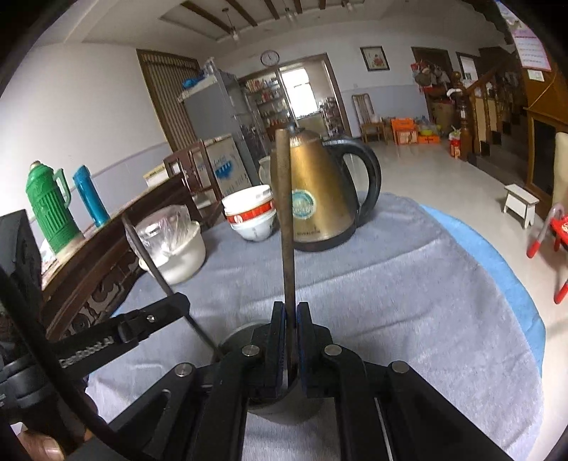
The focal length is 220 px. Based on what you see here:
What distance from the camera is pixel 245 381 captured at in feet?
0.216

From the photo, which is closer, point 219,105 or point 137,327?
point 137,327

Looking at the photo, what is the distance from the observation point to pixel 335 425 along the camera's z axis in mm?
162

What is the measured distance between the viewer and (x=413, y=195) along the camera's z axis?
5.455ft

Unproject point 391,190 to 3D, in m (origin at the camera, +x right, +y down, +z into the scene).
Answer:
(0.979, -0.558, 1.842)

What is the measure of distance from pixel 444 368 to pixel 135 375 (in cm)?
46.0

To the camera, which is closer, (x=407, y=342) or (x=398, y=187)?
(x=407, y=342)

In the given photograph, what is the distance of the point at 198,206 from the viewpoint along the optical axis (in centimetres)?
153.1

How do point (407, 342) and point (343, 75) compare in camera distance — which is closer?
point (407, 342)

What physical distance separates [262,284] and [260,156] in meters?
3.039

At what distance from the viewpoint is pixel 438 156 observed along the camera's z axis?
2.275 meters

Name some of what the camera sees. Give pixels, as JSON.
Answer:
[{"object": "dark stick", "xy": [156, 269]}, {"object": "dark wooden sideboard", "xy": [88, 255]}, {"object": "brown chopstick", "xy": [285, 220]}]

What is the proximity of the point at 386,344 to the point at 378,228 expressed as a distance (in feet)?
0.825

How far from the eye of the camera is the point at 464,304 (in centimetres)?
21.1

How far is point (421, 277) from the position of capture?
0.278 m

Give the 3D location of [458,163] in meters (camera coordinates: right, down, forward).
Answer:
(2.141, -1.086, 1.956)

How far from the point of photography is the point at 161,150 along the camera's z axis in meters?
1.892

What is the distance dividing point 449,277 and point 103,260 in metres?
0.784
